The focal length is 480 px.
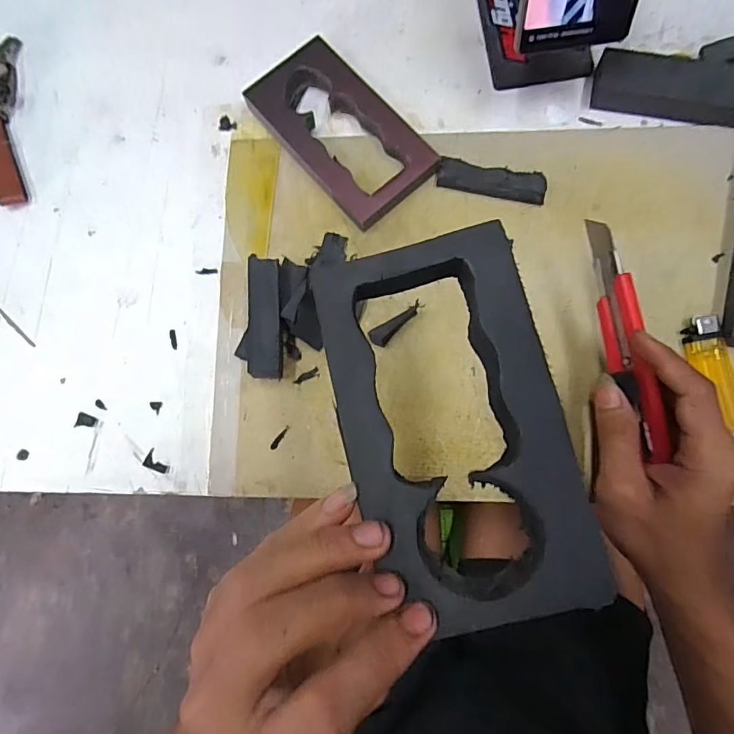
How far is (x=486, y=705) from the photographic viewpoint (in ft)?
1.170

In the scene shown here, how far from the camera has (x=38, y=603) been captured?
1028 millimetres

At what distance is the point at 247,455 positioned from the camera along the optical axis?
34.8cm

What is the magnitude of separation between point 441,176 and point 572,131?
112mm

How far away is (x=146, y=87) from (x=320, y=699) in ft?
1.508

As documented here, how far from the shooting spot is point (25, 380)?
372 millimetres

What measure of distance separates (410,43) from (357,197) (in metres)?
0.155

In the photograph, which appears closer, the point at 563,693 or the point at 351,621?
the point at 351,621

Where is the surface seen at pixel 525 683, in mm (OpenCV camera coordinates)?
(122, 243, 368)

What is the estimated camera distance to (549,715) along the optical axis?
1.176ft

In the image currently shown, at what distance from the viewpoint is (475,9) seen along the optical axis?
400mm

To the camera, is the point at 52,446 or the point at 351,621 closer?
the point at 351,621

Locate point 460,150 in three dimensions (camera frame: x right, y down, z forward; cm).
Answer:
(7.3, -16.8, 37.1)

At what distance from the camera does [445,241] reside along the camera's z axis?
19.2 cm

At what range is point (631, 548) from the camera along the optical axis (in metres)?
0.276

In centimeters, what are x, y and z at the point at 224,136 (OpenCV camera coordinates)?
(-11.7, -18.9, 39.4)

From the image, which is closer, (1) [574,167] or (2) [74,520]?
(1) [574,167]

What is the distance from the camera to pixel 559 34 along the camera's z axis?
0.320m

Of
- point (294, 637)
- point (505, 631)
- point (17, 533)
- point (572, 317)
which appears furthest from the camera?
point (17, 533)

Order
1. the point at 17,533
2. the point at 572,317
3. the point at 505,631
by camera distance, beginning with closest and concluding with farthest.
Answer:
1. the point at 572,317
2. the point at 505,631
3. the point at 17,533

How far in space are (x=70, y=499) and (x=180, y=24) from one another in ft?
3.200

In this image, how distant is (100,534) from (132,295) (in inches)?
34.89

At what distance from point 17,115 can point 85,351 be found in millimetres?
216
